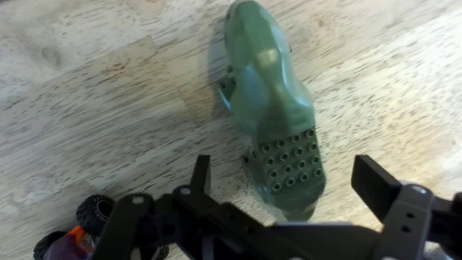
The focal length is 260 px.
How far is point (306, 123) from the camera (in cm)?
12.9
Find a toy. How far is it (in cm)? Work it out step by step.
Position in the image: (264, 94)
Edges: (235, 122), (310, 97)
Size in pixels = sqrt((310 - 235)**2 + (122 - 97)**2) = 79 px
Real size ~ 4.0 cm
Distance = focal length * real size / size in pixels = 260 * 4.0 / 79 = 13.2 cm
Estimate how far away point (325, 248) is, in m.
0.09
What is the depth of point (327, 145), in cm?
19.9
